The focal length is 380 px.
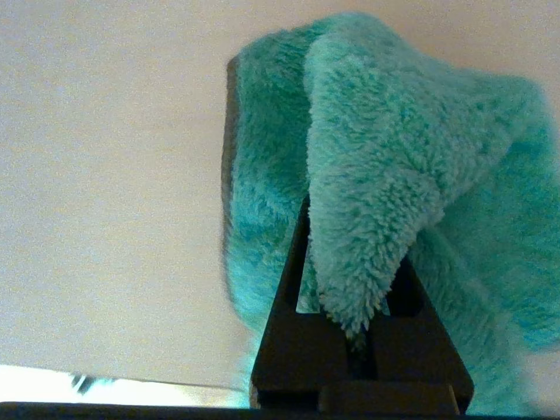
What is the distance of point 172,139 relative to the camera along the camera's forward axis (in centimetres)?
19.1

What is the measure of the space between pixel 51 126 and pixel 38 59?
0.043m

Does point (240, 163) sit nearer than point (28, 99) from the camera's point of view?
Yes

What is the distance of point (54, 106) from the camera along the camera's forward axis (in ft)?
0.698

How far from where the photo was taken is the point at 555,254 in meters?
0.139

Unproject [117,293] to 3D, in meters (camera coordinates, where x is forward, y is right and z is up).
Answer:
(0.187, -0.078, -0.040)

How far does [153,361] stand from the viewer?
0.585 ft

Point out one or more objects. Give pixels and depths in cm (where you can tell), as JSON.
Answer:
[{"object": "pale wooden tabletop", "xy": [77, 175], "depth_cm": 20.2}, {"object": "fluffy teal cloth", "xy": [397, 151]}]

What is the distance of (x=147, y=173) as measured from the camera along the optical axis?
19.2cm

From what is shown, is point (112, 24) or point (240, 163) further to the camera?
point (112, 24)

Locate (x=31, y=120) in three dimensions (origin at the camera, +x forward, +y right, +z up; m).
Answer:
(0.215, -0.135, 0.049)

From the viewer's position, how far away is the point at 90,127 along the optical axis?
8.06 inches

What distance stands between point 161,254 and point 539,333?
0.163 m

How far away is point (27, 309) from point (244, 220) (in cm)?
12.6

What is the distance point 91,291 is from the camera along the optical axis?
0.191 meters

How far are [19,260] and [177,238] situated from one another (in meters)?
0.090

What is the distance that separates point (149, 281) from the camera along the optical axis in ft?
0.602
